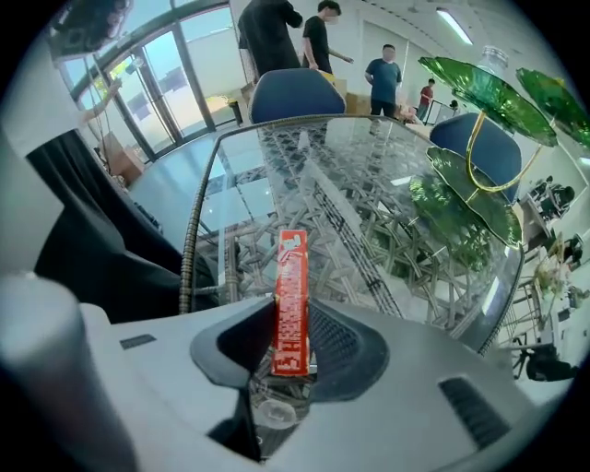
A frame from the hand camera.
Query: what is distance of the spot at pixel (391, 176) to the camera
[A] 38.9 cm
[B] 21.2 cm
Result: B
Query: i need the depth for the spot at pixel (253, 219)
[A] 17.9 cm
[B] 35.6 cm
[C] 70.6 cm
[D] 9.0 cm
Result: A
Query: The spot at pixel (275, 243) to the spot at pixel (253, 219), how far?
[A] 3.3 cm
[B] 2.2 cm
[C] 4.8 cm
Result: C
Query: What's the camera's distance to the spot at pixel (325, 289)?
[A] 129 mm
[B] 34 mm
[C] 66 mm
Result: A
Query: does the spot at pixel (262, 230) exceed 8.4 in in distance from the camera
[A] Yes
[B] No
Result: B
